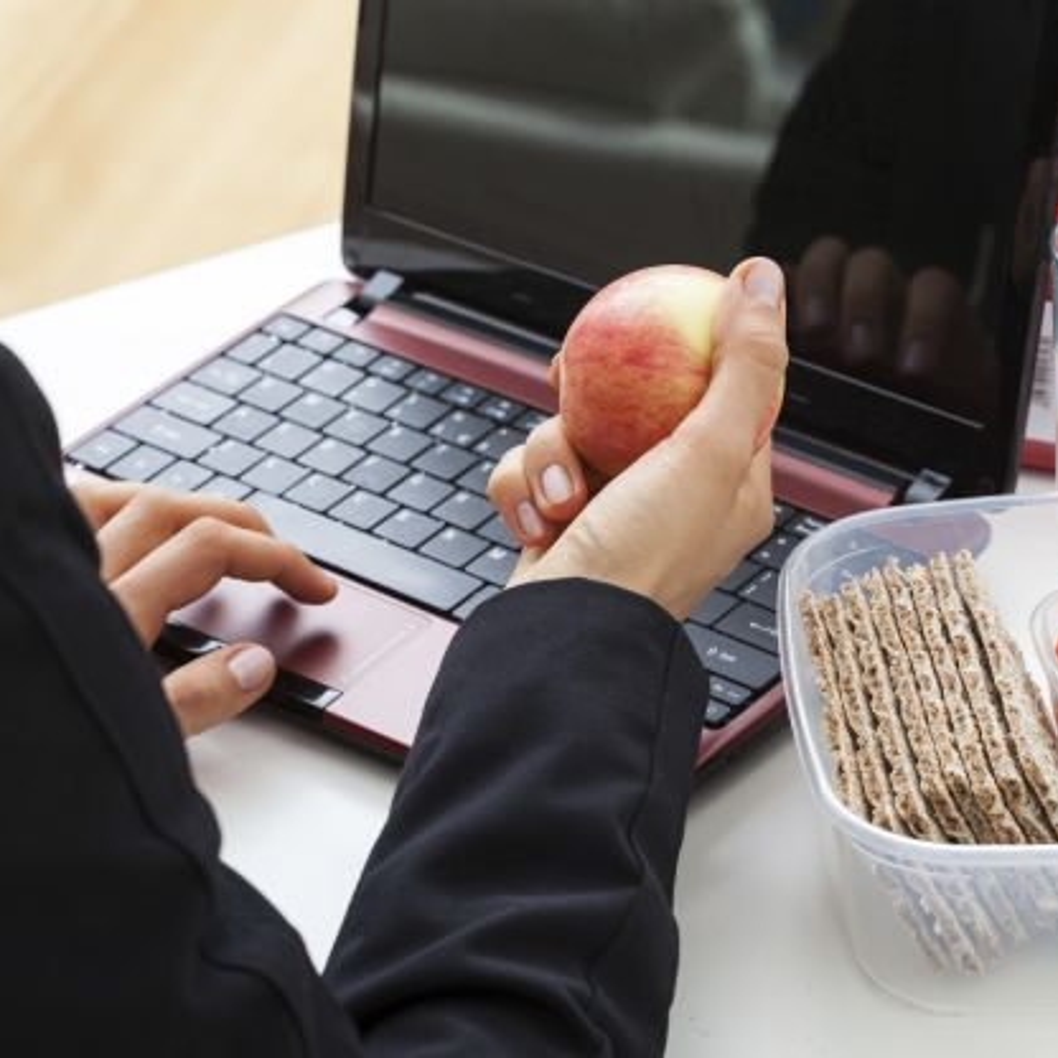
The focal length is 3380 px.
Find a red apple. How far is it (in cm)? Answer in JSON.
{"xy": [637, 362], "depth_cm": 109.6}
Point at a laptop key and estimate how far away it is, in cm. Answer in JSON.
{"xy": [370, 555], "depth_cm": 120.3}
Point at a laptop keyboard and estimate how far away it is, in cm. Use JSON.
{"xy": [400, 484], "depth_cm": 124.1}
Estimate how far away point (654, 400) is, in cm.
109.7
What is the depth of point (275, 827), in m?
1.105
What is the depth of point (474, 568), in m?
1.194
